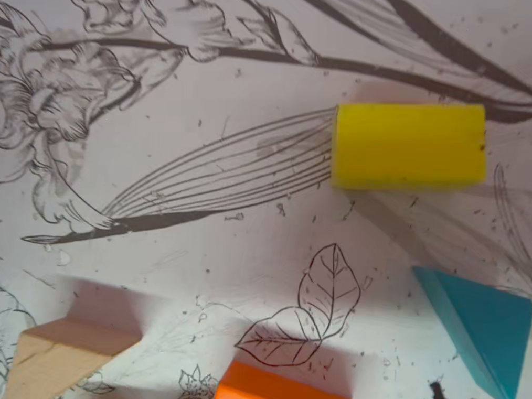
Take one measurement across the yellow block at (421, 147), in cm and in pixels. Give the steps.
True span ≈ 6.2 cm
Edges: (331, 147), (485, 148)
Span in pixels = sqrt((485 - 331)^2 + (148 - 147)^2) = 154 px
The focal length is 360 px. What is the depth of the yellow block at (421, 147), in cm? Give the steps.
Distance = focal length * true span / span in pixels = 360 * 6.2 / 154 = 14.5 cm
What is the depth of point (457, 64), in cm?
17.6
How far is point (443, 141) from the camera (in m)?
0.145
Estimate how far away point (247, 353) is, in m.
0.171
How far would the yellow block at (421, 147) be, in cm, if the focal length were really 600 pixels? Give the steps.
Distance = focal length * true span / span in pixels = 600 * 6.2 / 154 = 24.2 cm
